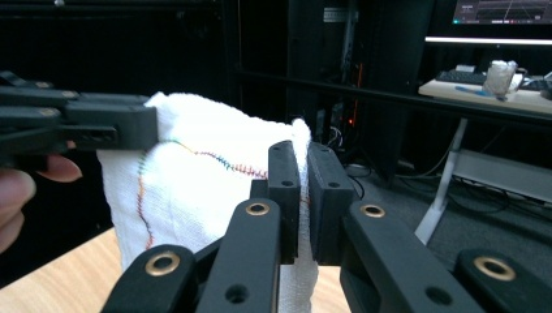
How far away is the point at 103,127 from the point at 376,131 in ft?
5.73

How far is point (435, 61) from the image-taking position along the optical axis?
1639 mm

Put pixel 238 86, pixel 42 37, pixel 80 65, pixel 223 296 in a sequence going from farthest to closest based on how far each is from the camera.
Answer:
pixel 238 86 > pixel 80 65 > pixel 42 37 > pixel 223 296

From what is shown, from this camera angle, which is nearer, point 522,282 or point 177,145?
point 522,282

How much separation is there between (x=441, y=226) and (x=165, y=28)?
1573 millimetres

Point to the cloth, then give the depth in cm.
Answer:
(195, 196), 13.3 cm

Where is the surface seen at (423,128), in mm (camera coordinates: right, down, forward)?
(949, -178, 1805)

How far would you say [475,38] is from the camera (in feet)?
4.00

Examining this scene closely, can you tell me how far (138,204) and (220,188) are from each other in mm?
63

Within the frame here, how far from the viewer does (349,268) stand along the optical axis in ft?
0.24

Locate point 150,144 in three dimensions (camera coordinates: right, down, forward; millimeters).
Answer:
(-69, -7, 156)

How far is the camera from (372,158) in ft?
5.93

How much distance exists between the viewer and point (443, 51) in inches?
63.08

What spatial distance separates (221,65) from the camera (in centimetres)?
131.8

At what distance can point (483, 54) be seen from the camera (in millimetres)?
1274

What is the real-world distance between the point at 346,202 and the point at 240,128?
77 millimetres

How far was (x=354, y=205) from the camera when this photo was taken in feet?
0.24
